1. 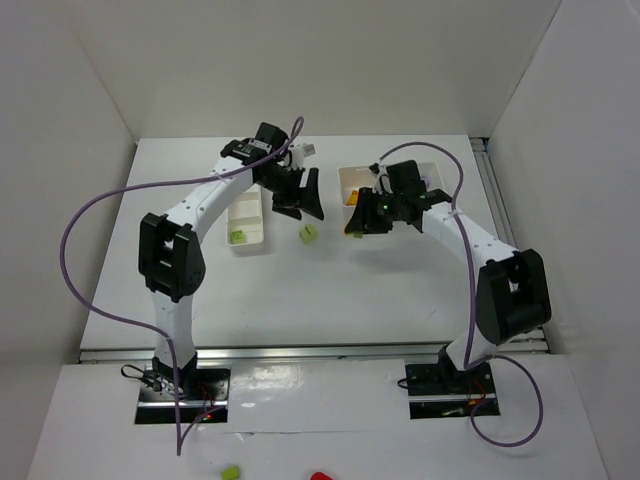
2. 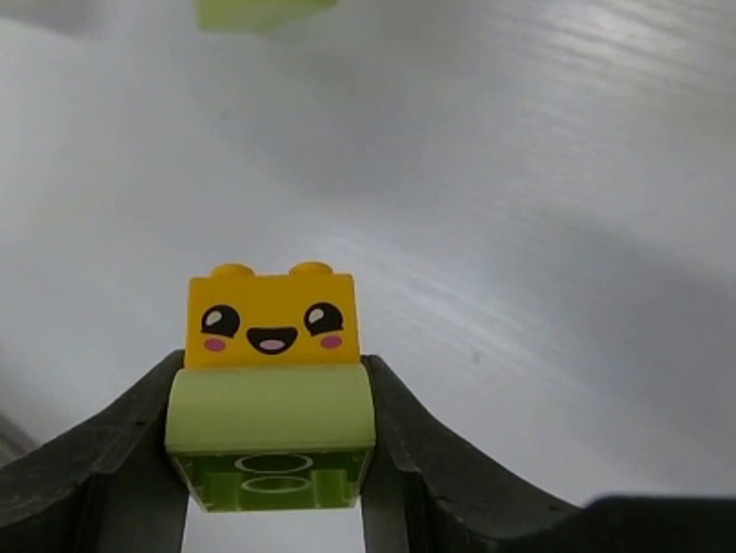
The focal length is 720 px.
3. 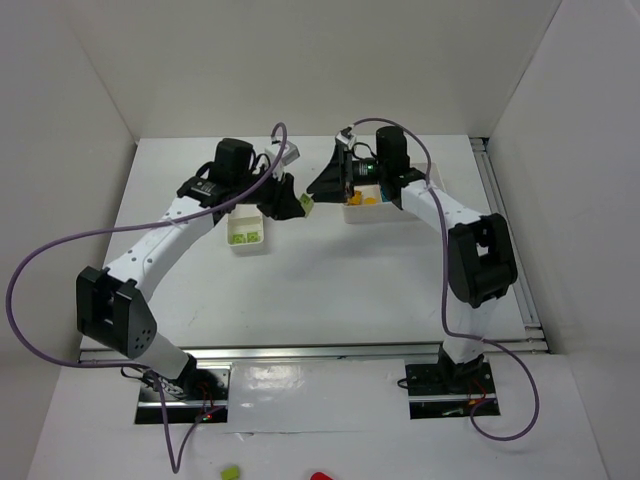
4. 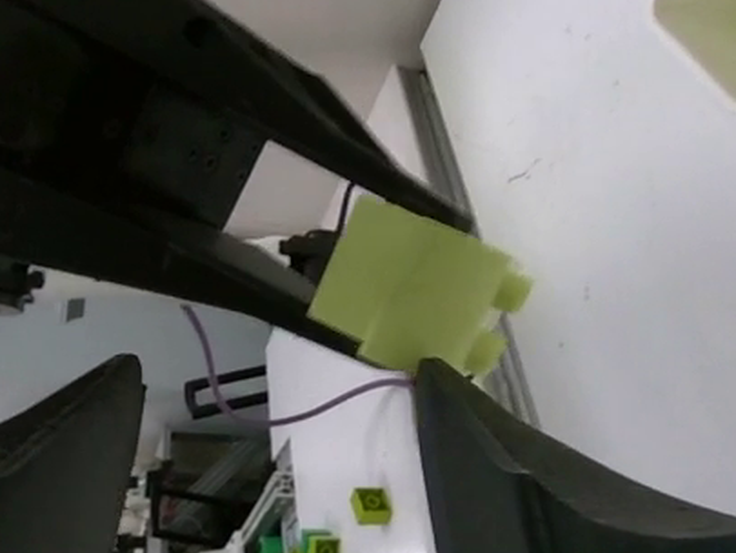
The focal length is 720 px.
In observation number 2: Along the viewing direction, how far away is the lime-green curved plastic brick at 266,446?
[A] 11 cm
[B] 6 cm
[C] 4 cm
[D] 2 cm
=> A
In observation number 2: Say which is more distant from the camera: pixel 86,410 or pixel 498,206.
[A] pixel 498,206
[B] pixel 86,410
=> B
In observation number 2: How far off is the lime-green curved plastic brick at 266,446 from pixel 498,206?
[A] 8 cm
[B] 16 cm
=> B
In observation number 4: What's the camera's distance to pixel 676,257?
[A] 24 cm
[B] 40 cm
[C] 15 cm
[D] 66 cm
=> B
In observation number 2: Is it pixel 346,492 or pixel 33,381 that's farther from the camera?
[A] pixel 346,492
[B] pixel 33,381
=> B
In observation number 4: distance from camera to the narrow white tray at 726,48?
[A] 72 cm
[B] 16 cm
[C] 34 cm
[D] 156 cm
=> C
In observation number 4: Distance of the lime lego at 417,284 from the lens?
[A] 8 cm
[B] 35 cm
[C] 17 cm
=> C
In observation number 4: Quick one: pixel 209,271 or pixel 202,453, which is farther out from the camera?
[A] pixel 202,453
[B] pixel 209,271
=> A
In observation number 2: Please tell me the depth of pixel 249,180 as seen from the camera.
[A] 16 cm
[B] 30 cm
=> B
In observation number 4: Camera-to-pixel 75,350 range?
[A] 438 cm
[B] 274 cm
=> B
